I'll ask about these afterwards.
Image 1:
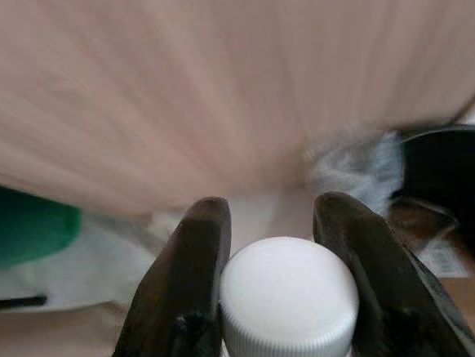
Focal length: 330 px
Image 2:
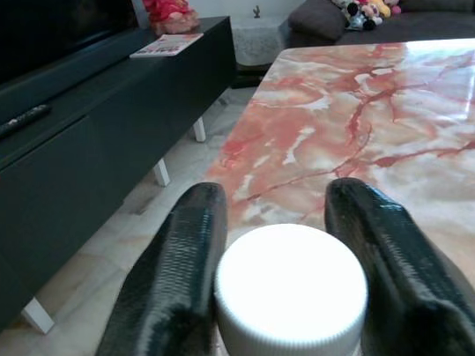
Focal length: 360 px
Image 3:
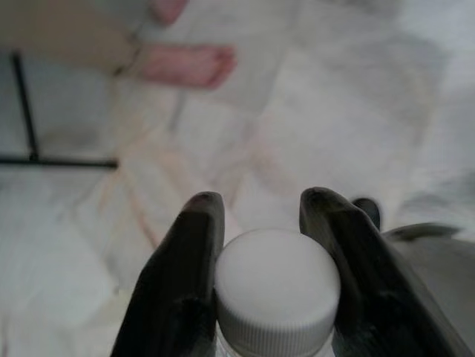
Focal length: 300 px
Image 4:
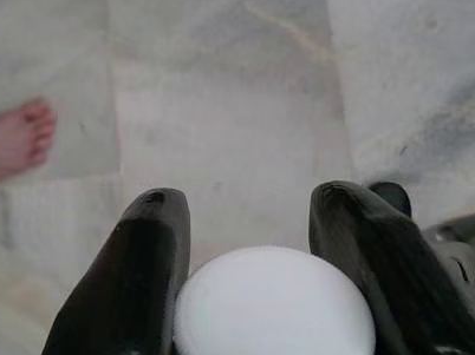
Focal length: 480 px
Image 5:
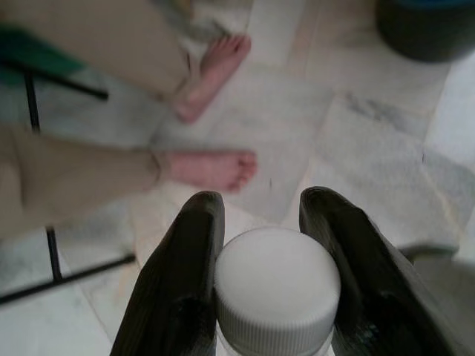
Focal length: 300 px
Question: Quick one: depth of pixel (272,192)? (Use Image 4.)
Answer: about 25.9in

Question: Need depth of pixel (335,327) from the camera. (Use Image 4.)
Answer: about 2.5in

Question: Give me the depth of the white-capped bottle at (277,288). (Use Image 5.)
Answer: about 2.4in

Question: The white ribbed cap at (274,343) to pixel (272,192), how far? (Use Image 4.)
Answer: about 23.5in

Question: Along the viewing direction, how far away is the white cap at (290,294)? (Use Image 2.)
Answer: about 2.5in

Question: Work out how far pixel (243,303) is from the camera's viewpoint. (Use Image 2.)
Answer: about 2.4in

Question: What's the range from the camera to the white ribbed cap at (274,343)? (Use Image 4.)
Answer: about 2.5in

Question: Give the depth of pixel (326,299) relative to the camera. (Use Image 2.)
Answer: about 2.4in

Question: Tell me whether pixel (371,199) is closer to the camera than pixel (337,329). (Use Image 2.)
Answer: nope

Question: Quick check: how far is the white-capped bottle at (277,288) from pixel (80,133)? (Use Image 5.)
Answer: about 35.9in

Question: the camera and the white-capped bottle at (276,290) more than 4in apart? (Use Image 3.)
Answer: nope

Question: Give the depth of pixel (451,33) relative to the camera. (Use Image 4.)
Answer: about 25.2in

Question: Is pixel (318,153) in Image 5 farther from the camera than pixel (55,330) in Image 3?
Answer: nope

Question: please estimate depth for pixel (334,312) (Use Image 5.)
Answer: about 2.4in

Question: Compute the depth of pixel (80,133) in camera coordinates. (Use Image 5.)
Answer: about 33.0in

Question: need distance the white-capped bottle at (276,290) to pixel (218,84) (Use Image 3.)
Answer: about 27.0in

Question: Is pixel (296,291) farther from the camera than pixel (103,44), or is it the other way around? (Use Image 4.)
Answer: pixel (103,44)

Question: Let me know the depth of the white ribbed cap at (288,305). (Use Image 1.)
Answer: about 2.4in

